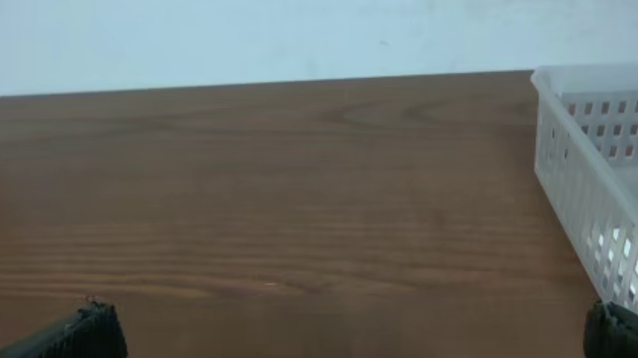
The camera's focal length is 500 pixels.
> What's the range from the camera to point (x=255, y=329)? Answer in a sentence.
The distance between the lens and point (x=255, y=329) is 0.307 m.
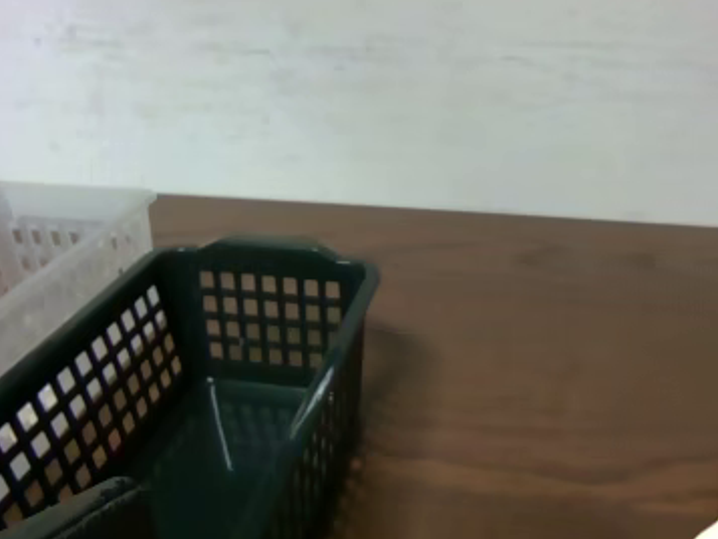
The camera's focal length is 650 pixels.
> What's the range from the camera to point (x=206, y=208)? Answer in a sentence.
The distance between the lens and point (x=206, y=208) is 0.643 m.
